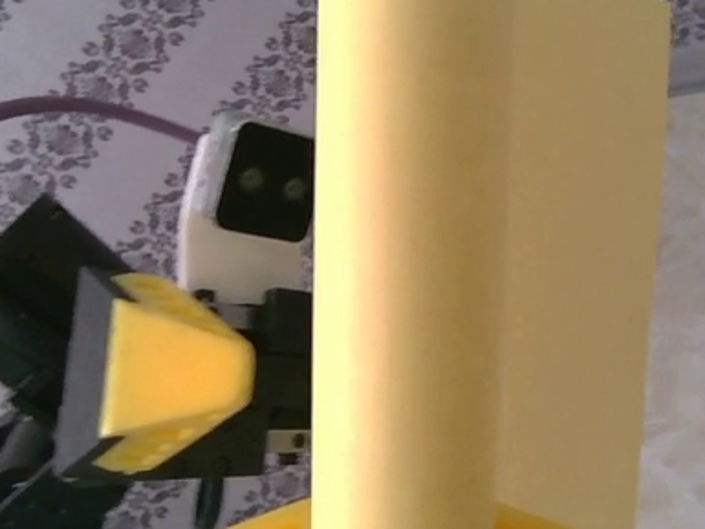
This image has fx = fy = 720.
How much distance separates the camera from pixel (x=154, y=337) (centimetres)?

Looks like 17.9 centimetres.

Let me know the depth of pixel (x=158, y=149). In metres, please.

That's 0.743 metres.

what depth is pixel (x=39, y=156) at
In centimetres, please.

Estimated at 70.9 centimetres.

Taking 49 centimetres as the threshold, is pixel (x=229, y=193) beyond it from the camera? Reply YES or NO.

NO

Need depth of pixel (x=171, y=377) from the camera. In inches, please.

Around 7.0 inches.

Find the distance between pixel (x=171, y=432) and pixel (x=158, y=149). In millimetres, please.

It comes to 604 millimetres.

